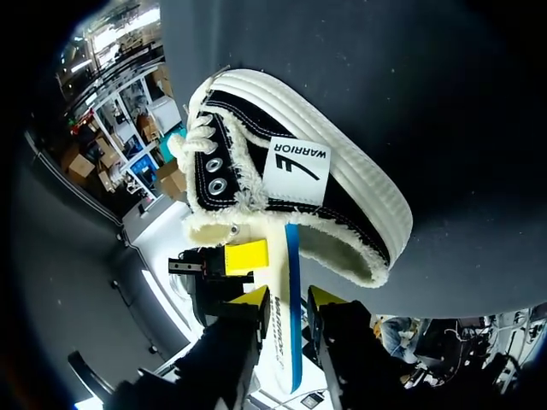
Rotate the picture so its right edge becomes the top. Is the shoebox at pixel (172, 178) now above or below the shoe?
below

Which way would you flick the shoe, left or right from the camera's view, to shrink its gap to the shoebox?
left

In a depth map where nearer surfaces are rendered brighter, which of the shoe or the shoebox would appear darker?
the shoebox

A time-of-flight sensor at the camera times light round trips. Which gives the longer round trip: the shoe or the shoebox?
the shoebox

